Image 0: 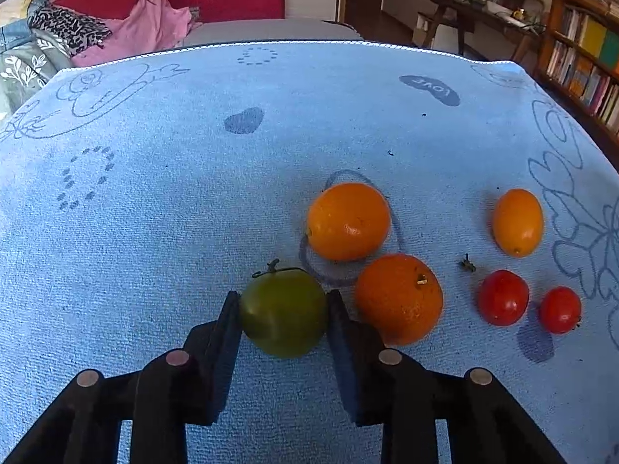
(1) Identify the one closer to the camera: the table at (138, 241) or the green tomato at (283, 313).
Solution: green tomato
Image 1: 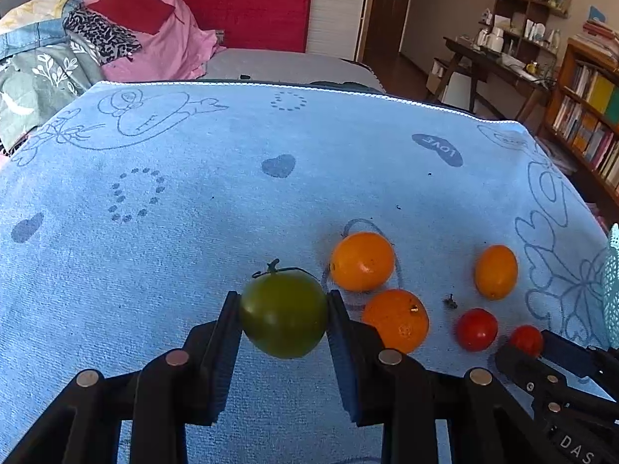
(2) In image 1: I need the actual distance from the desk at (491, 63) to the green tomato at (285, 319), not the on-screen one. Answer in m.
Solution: 2.127
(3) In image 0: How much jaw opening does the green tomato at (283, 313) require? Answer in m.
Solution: 0.034
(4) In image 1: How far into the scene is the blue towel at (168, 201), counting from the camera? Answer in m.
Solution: 0.229
